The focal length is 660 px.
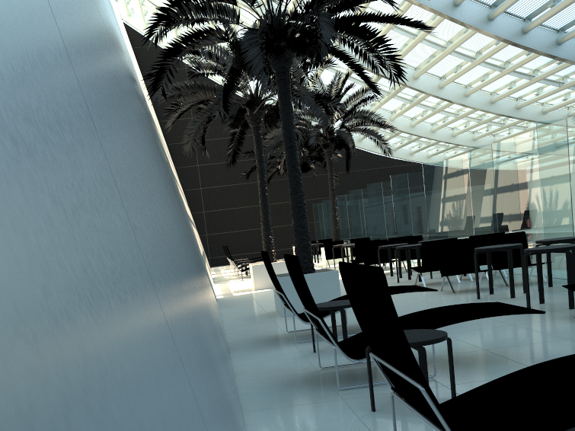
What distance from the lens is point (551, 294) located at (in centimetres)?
993

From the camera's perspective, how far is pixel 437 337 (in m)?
4.54

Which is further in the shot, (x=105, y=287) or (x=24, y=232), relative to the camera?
(x=105, y=287)

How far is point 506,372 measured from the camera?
542cm

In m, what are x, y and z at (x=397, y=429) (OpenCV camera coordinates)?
(0.72, 1.38, 4.20)

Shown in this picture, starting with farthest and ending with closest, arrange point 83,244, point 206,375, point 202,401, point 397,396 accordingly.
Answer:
point 397,396 → point 206,375 → point 202,401 → point 83,244

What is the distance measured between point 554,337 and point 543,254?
6.03m

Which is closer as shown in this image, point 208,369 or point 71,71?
point 71,71

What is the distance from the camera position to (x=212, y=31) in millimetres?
10871

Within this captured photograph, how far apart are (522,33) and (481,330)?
12742 mm

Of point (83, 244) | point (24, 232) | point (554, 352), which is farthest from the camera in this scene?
point (554, 352)

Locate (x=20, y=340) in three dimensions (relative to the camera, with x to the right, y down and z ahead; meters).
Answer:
(-0.23, 0.11, 0.55)

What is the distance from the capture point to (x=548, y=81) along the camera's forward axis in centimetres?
2163

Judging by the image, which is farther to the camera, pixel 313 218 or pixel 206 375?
pixel 313 218

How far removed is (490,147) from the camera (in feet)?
46.6

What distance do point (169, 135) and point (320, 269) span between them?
25304 mm

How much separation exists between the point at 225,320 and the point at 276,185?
83.3ft

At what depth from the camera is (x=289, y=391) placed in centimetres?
553

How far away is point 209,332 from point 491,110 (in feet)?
71.9

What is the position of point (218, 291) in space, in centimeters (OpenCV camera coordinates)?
(-186, 205, 1787)

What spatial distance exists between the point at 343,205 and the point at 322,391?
75.4 feet

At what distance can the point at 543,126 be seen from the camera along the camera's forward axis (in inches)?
446

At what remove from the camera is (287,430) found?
4403 millimetres
